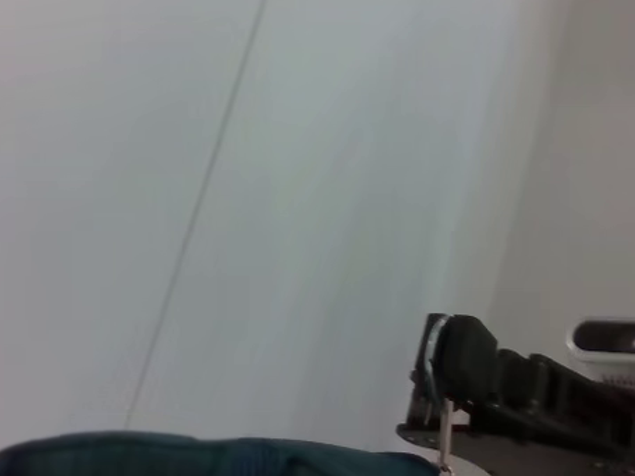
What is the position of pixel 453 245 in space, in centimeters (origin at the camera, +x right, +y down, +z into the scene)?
(20.8, 1.2, 131.7)

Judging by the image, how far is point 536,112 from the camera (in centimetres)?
159.6

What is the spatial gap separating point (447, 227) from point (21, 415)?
822 mm

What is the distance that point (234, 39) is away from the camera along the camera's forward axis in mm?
698

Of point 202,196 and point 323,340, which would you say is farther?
point 323,340

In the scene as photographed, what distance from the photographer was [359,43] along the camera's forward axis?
904 millimetres

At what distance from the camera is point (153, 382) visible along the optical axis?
690 millimetres

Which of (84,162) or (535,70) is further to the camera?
(535,70)

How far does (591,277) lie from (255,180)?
1.010m

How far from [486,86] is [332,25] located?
0.521 metres

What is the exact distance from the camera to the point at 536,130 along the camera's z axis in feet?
5.323

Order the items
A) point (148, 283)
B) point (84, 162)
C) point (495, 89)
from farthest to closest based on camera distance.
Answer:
point (495, 89)
point (148, 283)
point (84, 162)

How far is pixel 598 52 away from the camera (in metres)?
1.655

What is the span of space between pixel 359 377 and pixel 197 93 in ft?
1.753

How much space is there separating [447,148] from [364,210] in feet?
0.851

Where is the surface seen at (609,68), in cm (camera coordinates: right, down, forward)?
(55.1, -32.2, 164.7)

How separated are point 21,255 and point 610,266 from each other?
128.8 centimetres

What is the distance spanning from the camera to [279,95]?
2.555 feet

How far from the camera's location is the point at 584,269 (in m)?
1.608

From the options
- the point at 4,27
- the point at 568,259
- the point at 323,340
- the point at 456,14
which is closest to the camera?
the point at 4,27

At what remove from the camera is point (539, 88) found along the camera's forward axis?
1.584m

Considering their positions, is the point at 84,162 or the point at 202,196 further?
the point at 202,196

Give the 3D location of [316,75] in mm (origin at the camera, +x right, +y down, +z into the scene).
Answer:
(-1, -160, 834)
